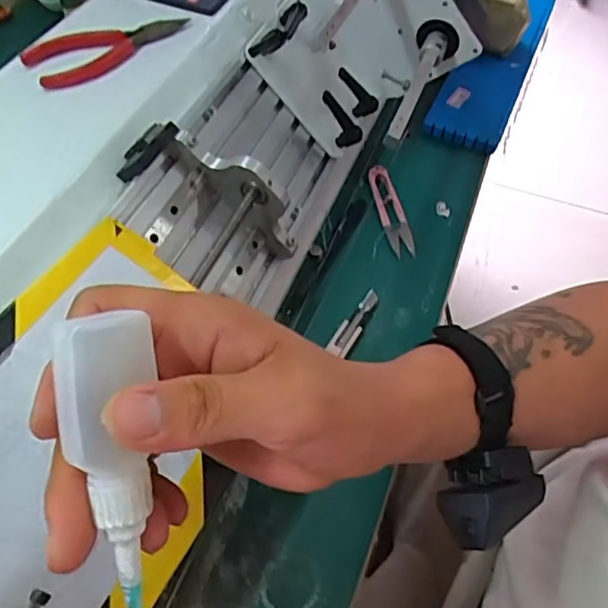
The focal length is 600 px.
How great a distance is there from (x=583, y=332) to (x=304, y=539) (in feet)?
0.70

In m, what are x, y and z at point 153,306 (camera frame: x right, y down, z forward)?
(-0.057, 0.000, 0.236)

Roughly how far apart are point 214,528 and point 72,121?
0.930 feet

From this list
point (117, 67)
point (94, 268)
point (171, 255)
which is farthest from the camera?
point (117, 67)

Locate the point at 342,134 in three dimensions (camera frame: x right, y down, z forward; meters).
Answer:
(0.032, -0.143, 0.493)

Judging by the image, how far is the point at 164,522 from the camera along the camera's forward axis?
24.7 cm

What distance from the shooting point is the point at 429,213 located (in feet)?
1.77

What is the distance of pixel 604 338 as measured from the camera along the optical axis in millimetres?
360

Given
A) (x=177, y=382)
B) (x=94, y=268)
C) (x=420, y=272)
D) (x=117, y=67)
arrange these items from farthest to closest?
(x=420, y=272)
(x=117, y=67)
(x=94, y=268)
(x=177, y=382)

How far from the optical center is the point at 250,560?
38.2 centimetres

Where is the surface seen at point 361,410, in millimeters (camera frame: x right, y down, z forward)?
(23, 42, 242)

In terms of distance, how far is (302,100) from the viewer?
0.48 meters

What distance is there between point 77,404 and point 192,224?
0.688 feet

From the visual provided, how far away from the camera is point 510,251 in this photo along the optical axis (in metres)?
1.62

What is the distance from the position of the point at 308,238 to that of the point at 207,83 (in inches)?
5.84

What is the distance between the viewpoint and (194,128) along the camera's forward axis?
1.423 feet

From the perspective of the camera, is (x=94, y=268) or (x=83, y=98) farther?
(x=83, y=98)

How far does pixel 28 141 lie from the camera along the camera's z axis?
0.40m

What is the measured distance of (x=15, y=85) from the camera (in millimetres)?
424

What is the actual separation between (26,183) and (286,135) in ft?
0.67

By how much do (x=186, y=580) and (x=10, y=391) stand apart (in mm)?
160

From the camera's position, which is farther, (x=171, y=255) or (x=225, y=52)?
(x=225, y=52)

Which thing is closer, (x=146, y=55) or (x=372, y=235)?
(x=146, y=55)
